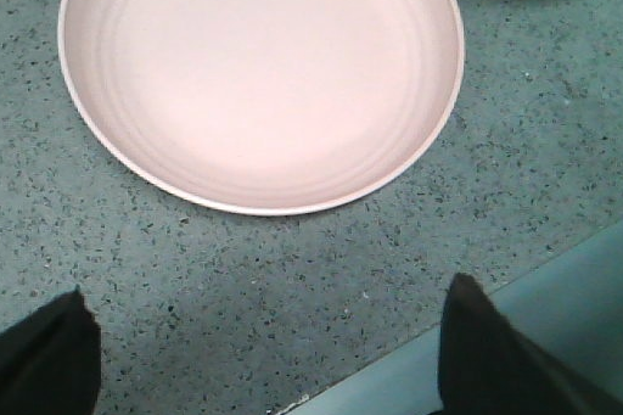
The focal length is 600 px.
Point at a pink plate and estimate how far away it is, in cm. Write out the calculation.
Position in the image: (263, 77)
Edge pixels: (66, 79), (460, 79)
Size in pixels = 460 − 66 = 394 px
Actual size ≈ 18.7 cm
Depth = focal length × actual size / size in pixels = 600 × 18.7 / 394 = 28.5 cm
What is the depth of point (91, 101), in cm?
28.2
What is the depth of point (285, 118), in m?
0.305
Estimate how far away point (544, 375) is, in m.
0.083
